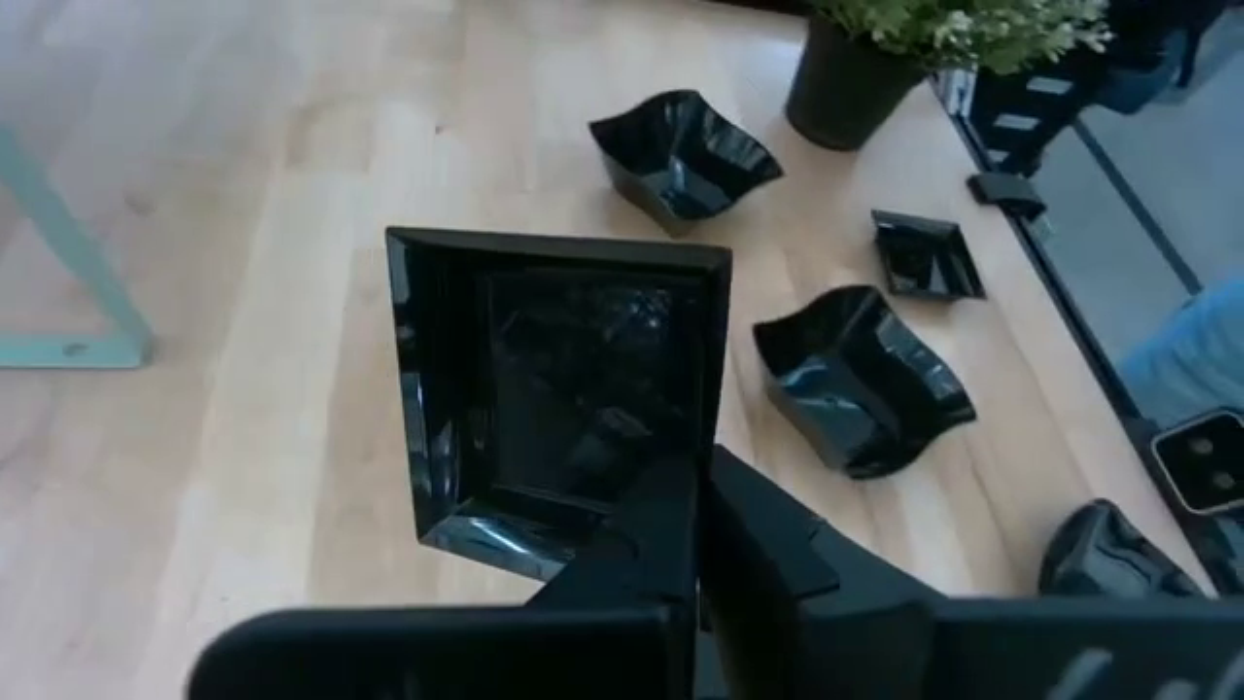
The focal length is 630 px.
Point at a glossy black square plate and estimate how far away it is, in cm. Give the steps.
Position in the image: (564, 329)
Opposite edges: (403, 399), (713, 417)
Apparent span = sqrt((713 - 403)^2 + (417 - 399)^2) = 311 px
Physical span: about 5.7 cm
Depth = focal length * physical span / apparent span = 630 * 5.7 / 311 = 11.5 cm
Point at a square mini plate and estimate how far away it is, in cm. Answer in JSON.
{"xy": [926, 259], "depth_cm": 38.0}
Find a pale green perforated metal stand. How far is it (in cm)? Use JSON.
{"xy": [113, 350], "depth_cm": 25.6}
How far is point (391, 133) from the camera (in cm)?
35.6
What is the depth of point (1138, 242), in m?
1.891
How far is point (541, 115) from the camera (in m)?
0.390
